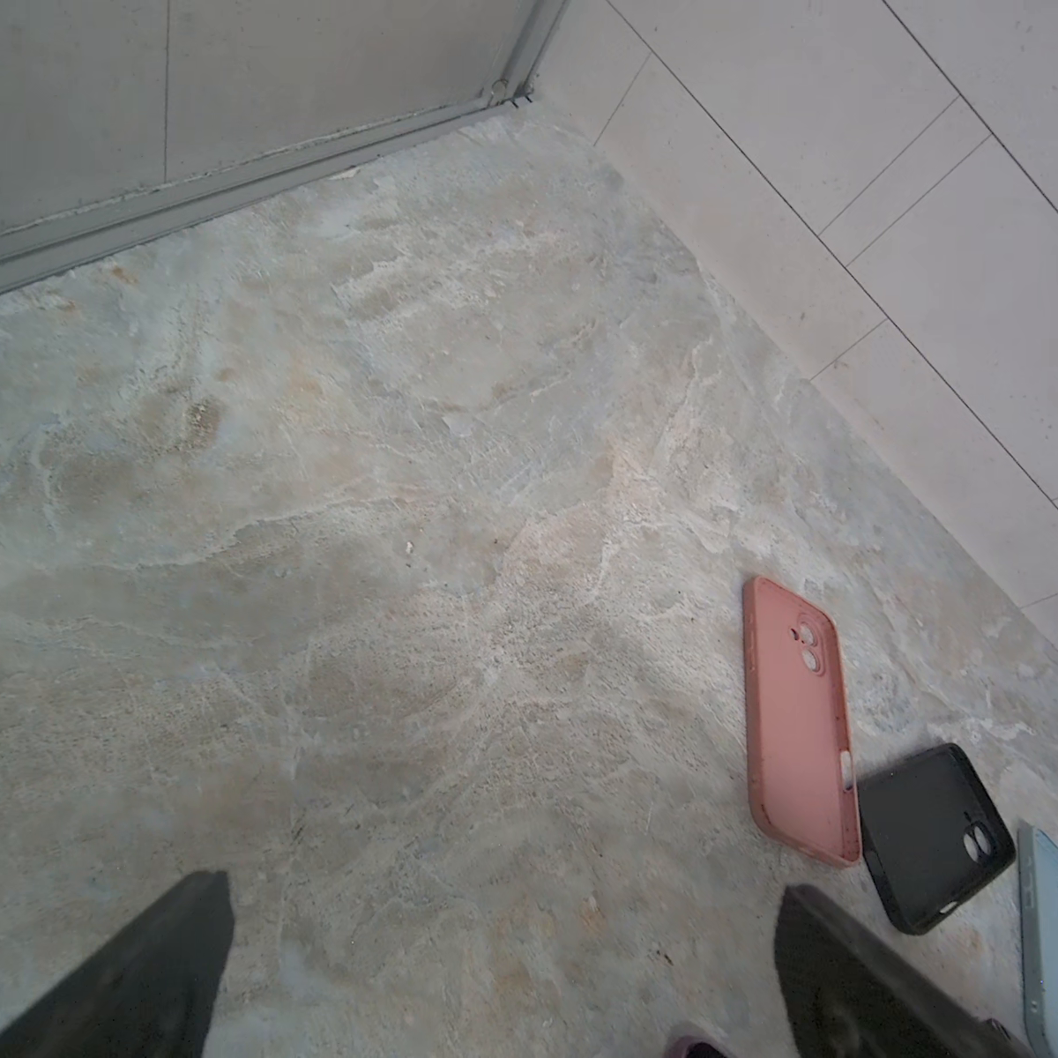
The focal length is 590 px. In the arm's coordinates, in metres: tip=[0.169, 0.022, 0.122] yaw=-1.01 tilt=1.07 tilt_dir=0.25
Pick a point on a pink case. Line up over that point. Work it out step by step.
Pink case: pixel (796, 724)
Where the gripper would land: (302, 921)
Offset right in the image ≈ 0.270 m
Offset up in the image ≈ 0.094 m
Image right, in the arm's axes = (cos(yaw), sin(yaw)) = (cos(-1.01), sin(-1.01)) = (0.532, -0.847)
Image up, in the arm's axes = (-sin(yaw), cos(yaw)) = (0.847, 0.532)
Move = offset right × image right + offset up × image up = 0.270 × (0.532, -0.847) + 0.094 × (0.847, 0.532) = (0.223, -0.179) m
New position = tip + move = (0.169, 0.022) + (0.223, -0.179) = (0.392, -0.157) m
Distance to move = √(0.223² + (-0.179)²) = 0.286 m
Lined up to begin with (within 0.02 m)? 0.286 ≥ 0.02, so no
